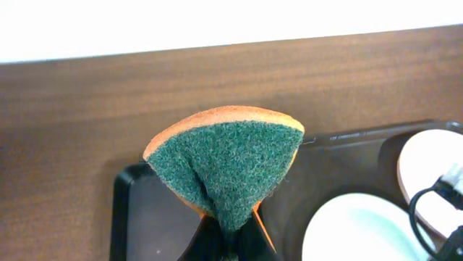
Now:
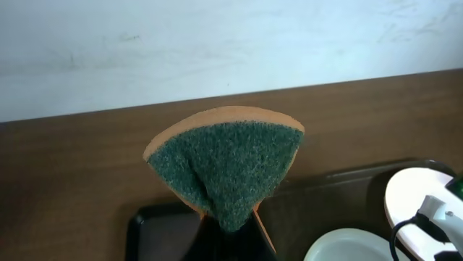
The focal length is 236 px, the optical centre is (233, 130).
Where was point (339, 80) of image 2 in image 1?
[357, 30]
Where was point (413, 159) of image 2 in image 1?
[433, 120]
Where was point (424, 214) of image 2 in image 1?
[448, 181]
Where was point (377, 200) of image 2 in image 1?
[389, 164]
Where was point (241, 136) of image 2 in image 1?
moved
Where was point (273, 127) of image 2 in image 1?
moved
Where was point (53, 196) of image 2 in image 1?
[30, 151]
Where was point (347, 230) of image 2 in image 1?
[356, 196]
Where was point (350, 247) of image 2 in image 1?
[358, 212]
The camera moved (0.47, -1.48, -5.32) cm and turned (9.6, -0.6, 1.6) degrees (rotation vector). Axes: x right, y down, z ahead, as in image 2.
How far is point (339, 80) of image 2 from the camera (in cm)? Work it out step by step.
In image 1: (357, 30)
Lens distortion: small
Corrected for the turn = (357, 30) rotated by (-9.6, 0.6, -1.6) degrees = (351, 70)
Parallax in x = 351 - 339 = 12 px
Pixels from centre = 351 - 233 = 118 px
Depth = (focal length * move right - pixels from centre * move ahead) / parallax = (236 * 0.47 - 118 * (-5.32)) / 12 = (110.92 - (-627.76)) / 12 = 738.68 / 12 = 61.6 cm
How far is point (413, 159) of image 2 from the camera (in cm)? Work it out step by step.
In image 1: (433, 120)
Lens distortion: small
Corrected for the turn = (433, 120) rotated by (-9.6, 0.6, -1.6) degrees = (438, 154)
Parallax in x = 438 - 413 = 25 px
Pixels from centre = 438 - 233 = 205 px
Depth = (focal length * move right - pixels from centre * move ahead) / parallax = (236 * 0.47 - 205 * (-5.32)) / 25 = (110.92 - (-1090.6)) / 25 = 1201.52 / 25 = 48.1 cm
